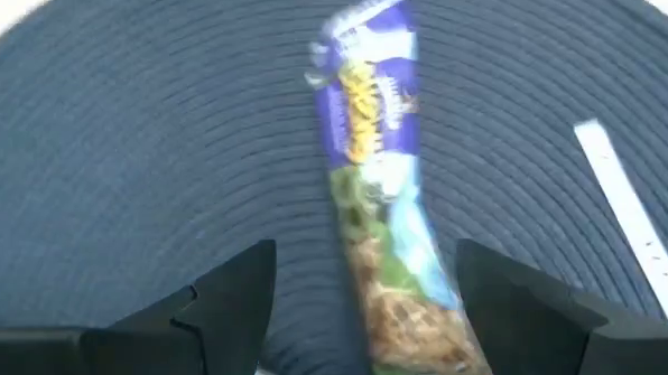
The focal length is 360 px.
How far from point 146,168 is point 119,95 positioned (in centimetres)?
3.1

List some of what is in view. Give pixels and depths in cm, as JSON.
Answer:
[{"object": "thin white stick", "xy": [633, 221], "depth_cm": 12.9}, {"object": "blue-and-green granola bar", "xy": [363, 111], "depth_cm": 11.7}]

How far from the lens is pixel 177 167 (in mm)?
134

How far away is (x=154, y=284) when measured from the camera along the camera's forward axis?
128 mm

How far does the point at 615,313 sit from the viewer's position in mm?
63

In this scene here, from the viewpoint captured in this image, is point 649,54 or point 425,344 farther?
point 649,54

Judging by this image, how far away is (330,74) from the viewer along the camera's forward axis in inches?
4.81

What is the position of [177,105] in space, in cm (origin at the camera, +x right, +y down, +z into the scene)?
(-5.9, -3.1, 13.7)

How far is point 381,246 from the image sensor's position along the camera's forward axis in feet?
0.38

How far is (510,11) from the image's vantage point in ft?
0.46

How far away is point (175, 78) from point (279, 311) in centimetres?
9.5

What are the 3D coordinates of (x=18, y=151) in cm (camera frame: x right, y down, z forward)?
(-11.9, -1.4, 13.5)

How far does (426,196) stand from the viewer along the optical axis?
0.431 feet

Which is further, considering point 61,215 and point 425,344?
point 61,215

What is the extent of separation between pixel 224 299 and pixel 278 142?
0.251ft

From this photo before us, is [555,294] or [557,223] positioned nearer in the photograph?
[555,294]

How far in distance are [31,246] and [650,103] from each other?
0.769 feet

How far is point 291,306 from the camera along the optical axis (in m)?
0.13
